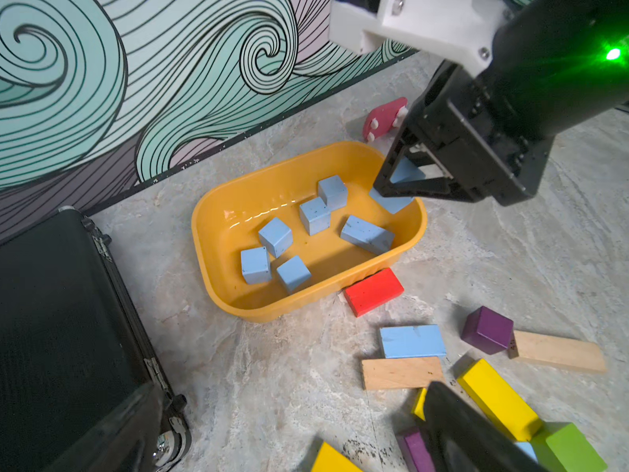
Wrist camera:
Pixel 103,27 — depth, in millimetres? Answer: 296
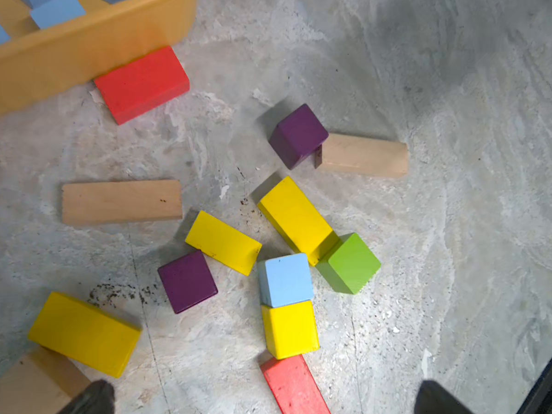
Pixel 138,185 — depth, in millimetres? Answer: 209
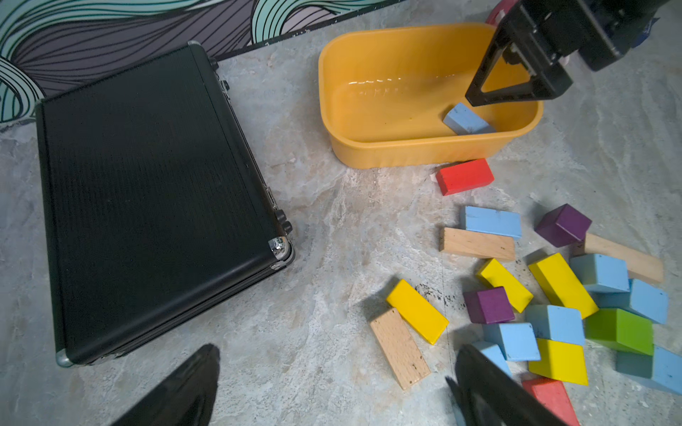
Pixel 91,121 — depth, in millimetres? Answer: 271
